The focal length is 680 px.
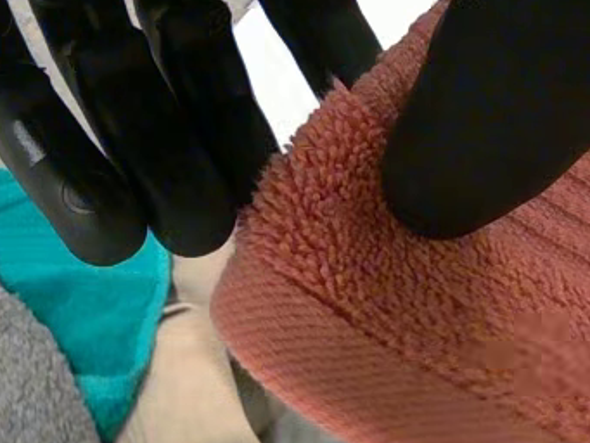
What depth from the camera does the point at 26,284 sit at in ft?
0.862

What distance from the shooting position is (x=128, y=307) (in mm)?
253

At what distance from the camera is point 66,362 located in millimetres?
226

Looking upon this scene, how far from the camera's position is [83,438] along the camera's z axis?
0.203m

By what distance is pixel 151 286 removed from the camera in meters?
0.265

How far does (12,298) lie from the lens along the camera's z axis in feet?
0.811

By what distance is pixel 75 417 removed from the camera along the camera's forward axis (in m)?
0.208

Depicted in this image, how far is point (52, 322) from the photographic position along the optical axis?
247 mm

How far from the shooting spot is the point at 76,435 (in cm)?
20.4
